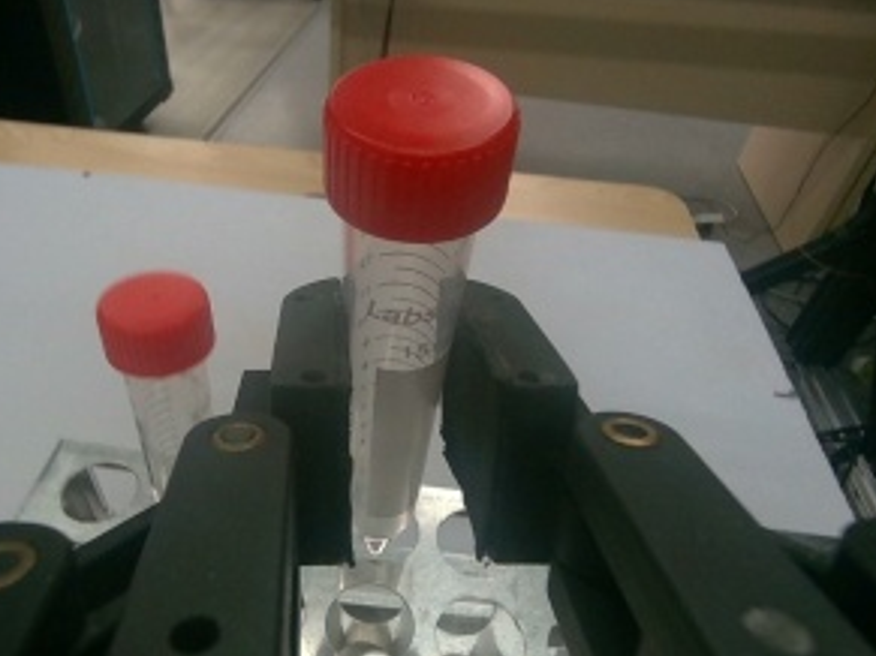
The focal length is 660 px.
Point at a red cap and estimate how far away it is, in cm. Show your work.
Location: (422, 121)
Opposite edges: (326, 150), (513, 150)
Size in pixels = 513 - 326 = 187 px
Physical size ≈ 1.9 cm
Depth = focal length · physical size / size in pixels = 660 · 1.9 / 187 = 6.7 cm
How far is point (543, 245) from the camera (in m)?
0.380
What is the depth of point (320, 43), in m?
2.671
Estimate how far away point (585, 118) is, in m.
2.120
